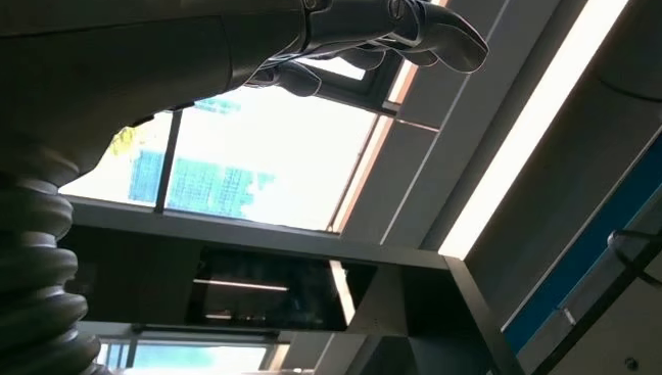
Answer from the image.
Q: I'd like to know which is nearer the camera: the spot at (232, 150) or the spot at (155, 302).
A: The spot at (155, 302) is closest.
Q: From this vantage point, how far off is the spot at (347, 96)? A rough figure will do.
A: Estimated at 3.0 m.
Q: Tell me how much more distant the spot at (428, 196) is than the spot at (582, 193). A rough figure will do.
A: 0.9 m, approximately.
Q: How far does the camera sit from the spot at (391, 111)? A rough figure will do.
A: About 3.1 m from the camera.
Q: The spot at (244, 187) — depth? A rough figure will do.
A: Somewhere near 3.4 m.
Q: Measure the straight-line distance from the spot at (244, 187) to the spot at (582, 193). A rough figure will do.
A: Best guess: 2.3 m.
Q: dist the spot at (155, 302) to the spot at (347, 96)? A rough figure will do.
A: Somewhere around 2.5 m.
